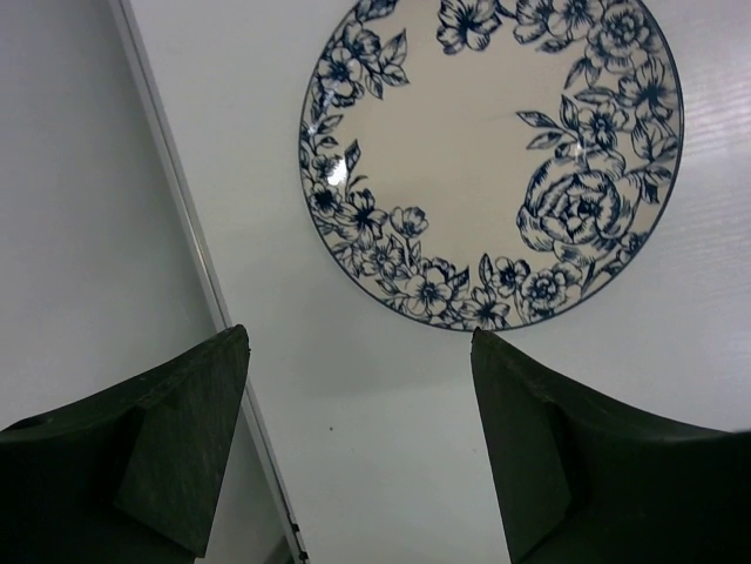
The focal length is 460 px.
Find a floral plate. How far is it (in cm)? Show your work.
Position in the image: (491, 143)
Edge pixels: (300, 165), (677, 165)
Size in the image = 677 - 300 = 377 px
Actual size ≈ 21.3 cm
Depth = focal length × actual size / size in the image = 460 × 21.3 / 377 = 26.0 cm
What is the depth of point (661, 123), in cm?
23.2
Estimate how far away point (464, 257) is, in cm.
29.2
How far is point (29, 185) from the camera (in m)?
0.34
